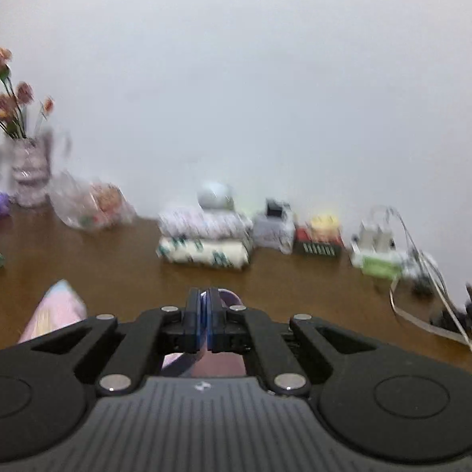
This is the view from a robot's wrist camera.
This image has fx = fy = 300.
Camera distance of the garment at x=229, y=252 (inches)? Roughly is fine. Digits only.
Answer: 21
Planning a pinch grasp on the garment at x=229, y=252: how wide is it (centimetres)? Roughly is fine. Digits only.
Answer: 4
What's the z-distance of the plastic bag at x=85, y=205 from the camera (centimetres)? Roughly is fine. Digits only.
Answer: 69
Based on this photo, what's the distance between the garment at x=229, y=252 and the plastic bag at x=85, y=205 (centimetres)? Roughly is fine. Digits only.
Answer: 39
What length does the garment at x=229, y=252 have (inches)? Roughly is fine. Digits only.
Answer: 7
